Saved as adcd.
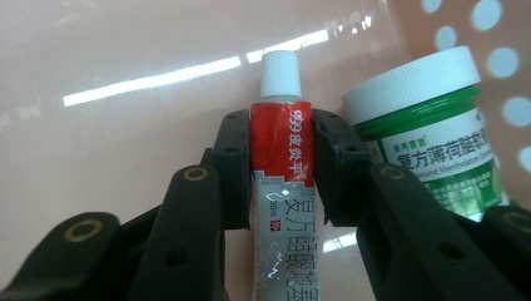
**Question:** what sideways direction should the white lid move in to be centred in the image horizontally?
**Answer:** Left

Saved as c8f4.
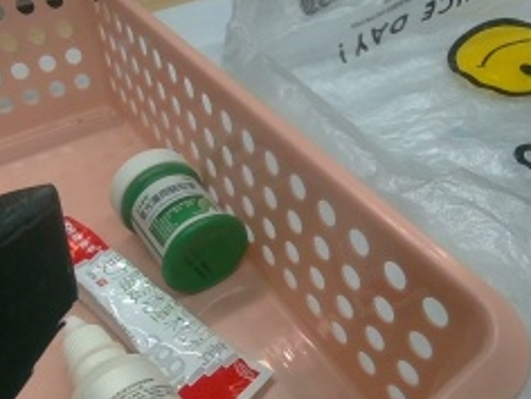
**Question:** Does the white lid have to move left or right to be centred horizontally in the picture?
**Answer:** Right

